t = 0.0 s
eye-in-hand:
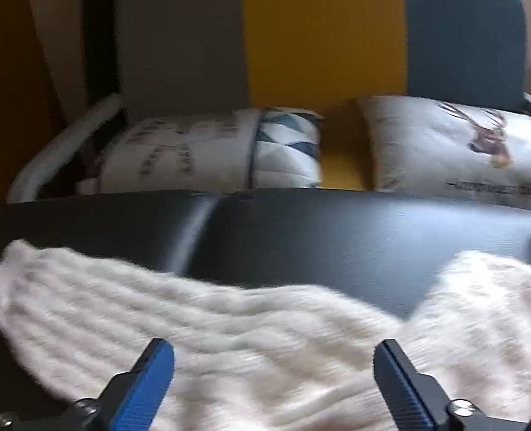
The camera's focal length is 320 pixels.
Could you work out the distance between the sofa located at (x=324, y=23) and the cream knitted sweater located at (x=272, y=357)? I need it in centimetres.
72.2 cm
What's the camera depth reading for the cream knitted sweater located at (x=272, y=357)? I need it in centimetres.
16.5 cm
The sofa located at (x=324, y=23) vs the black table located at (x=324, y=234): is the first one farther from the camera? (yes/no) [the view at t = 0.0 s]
Yes
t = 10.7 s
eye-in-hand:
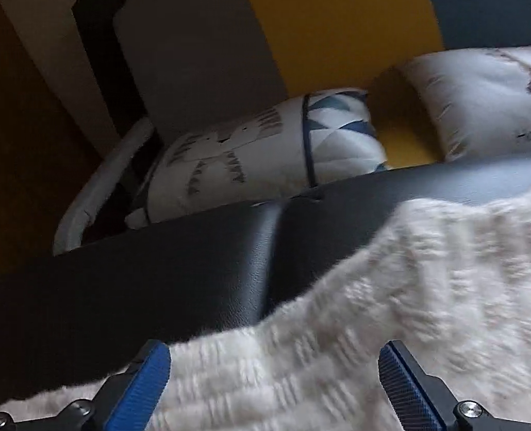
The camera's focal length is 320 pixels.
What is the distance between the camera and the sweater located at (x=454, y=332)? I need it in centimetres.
11.3 cm
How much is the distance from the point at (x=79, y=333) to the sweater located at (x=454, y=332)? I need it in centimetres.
30.6 cm
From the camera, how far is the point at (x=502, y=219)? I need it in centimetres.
13.9 cm
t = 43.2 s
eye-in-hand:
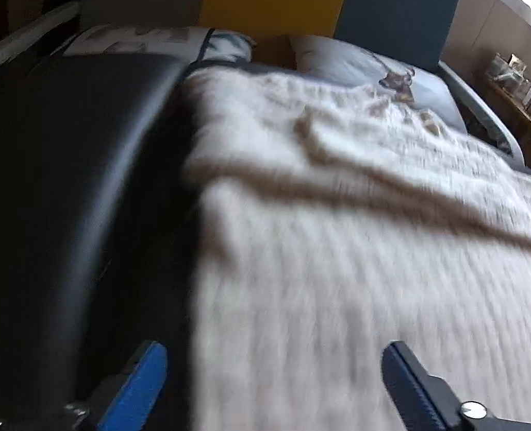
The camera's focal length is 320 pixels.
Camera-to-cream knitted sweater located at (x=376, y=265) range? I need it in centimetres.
18.6 cm
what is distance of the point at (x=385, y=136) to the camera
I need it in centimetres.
27.6 cm
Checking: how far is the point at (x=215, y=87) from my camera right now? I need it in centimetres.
25.5 cm
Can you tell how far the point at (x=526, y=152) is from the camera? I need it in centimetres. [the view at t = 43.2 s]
87.0 cm
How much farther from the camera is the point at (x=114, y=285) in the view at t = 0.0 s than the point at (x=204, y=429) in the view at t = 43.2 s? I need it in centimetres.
13.2 cm
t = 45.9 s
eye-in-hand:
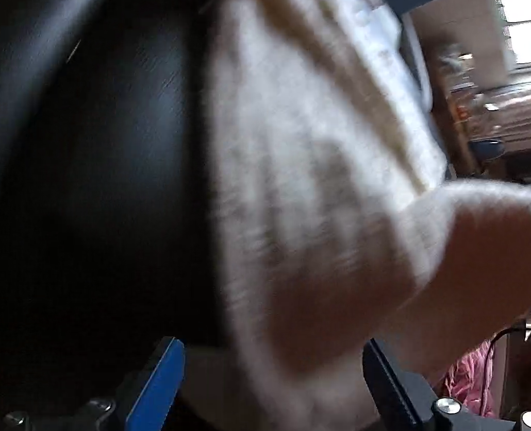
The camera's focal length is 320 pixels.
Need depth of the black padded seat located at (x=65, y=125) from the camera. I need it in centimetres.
10.7 cm
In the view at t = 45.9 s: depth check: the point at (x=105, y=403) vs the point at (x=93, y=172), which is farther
The point at (x=93, y=172)
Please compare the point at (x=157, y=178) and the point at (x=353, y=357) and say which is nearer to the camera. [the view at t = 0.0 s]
The point at (x=353, y=357)
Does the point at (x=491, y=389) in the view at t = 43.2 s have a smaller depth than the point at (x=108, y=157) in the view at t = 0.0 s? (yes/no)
Yes
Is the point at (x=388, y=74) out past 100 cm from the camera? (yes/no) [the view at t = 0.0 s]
No
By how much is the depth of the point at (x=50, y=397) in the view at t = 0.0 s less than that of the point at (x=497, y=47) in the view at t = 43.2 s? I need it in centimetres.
83.6 cm
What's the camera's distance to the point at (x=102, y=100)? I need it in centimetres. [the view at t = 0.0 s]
76.7 cm
